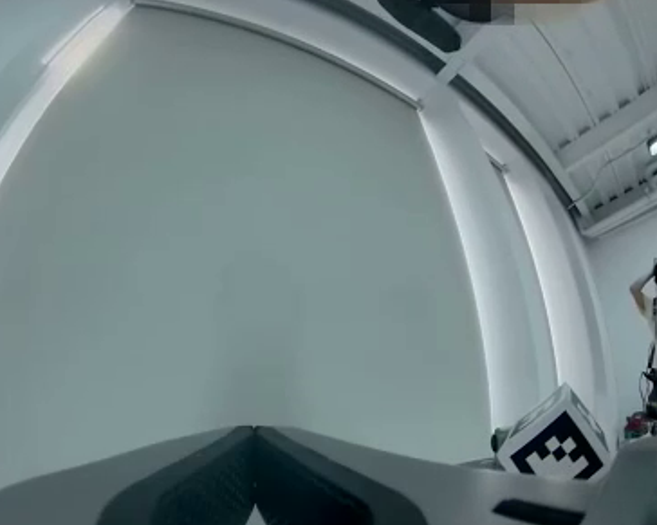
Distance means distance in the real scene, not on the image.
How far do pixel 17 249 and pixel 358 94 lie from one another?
1417mm

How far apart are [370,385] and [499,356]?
0.66 meters

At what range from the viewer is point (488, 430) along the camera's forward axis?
863mm

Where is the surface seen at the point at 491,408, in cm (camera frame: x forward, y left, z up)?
(91.5, -64.4, -52.6)

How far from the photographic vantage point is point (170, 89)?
2.148 feet

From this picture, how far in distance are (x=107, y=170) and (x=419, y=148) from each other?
1324 mm

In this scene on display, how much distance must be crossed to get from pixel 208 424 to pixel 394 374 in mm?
473

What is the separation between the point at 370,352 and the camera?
25.89 inches

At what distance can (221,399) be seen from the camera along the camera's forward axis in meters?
0.42

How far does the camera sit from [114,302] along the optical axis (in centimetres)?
37.9

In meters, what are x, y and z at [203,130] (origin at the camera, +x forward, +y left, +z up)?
(0.650, 0.320, 0.366)

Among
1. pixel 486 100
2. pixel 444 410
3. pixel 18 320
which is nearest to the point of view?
pixel 18 320

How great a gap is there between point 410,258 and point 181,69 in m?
0.97

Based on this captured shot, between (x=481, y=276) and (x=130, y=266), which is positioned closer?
(x=130, y=266)

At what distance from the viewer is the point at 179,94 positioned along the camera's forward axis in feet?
2.18

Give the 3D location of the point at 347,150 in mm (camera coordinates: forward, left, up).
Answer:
(963, -76, 398)

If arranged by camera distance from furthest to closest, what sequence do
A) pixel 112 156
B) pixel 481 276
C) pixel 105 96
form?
pixel 481 276, pixel 105 96, pixel 112 156

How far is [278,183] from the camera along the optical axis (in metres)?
0.71

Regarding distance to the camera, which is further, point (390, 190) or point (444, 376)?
point (390, 190)

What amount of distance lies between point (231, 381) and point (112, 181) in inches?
19.51

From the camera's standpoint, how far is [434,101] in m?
1.51

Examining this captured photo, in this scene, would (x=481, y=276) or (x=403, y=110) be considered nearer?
(x=481, y=276)

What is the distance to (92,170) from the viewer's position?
17.37 inches
